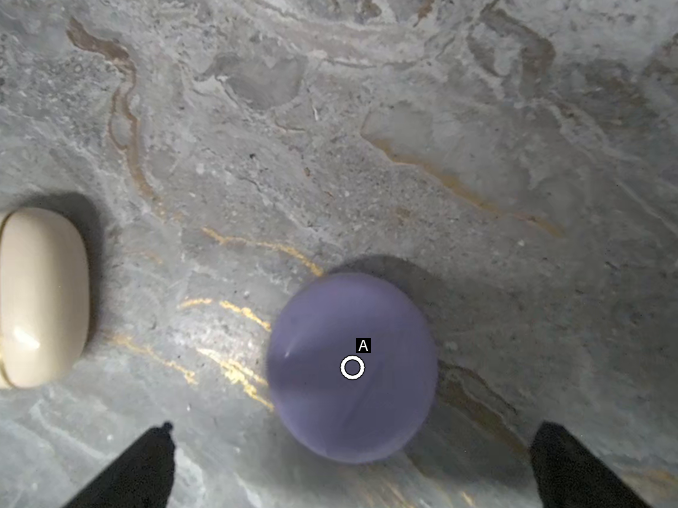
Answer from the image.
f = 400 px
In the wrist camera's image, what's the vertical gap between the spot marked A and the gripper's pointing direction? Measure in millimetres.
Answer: up: 8
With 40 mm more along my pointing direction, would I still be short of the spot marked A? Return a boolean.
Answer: false
